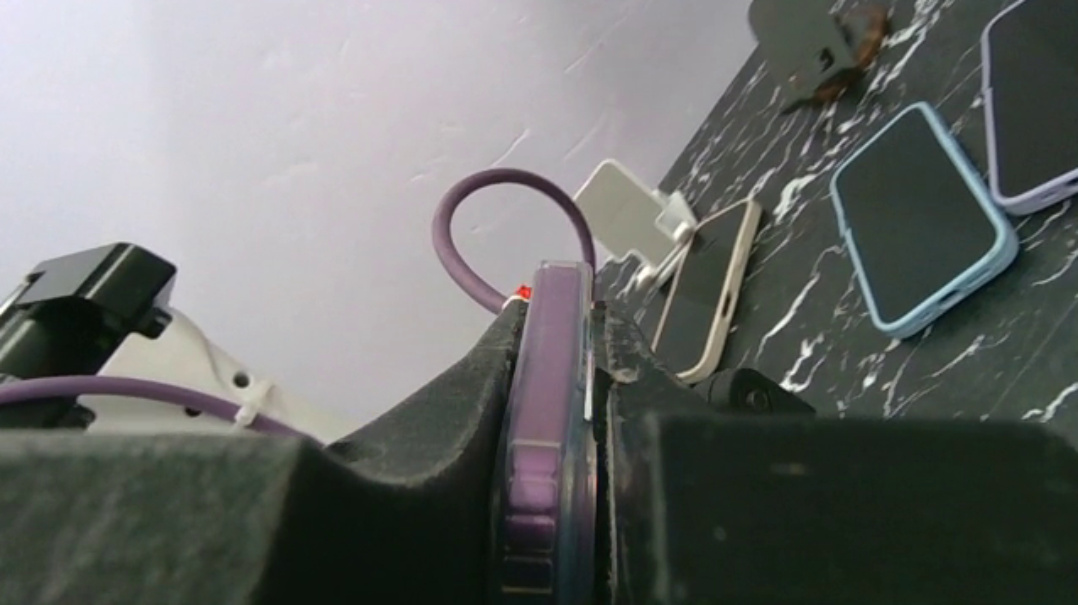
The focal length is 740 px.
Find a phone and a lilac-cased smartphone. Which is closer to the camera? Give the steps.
Phone: pixel (931, 244), depth ≈ 35.8 cm
Lilac-cased smartphone: pixel (544, 485), depth ≈ 7.7 cm
Compare the depths: 7.7 < 35.8
Closer: lilac-cased smartphone
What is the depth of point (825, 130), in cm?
53.8
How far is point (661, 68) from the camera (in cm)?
80.4
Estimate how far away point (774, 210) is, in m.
0.535
